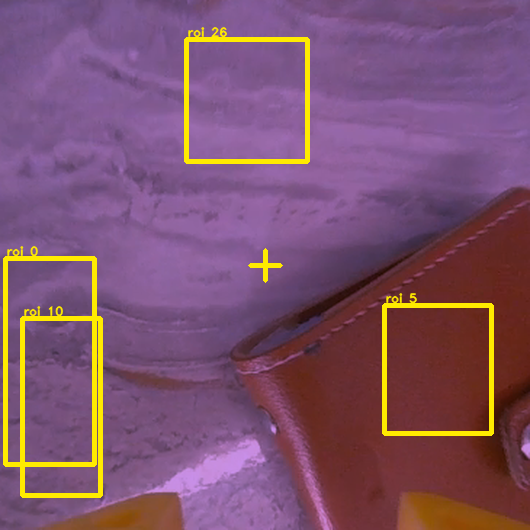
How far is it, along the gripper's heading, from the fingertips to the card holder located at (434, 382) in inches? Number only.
1.3
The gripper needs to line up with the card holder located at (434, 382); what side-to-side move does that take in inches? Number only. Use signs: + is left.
-1.2
